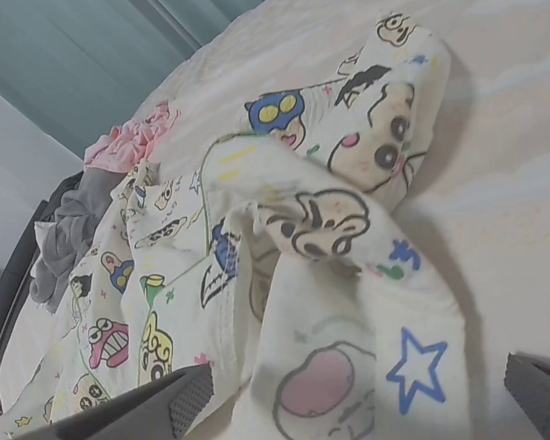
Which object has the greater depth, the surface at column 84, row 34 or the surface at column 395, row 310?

The surface at column 84, row 34

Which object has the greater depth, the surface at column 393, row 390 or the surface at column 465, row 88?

The surface at column 465, row 88

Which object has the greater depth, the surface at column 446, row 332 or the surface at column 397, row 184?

The surface at column 397, row 184

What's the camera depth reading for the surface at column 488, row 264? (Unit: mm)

90 millimeters

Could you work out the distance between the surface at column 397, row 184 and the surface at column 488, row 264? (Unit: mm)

50 millimeters

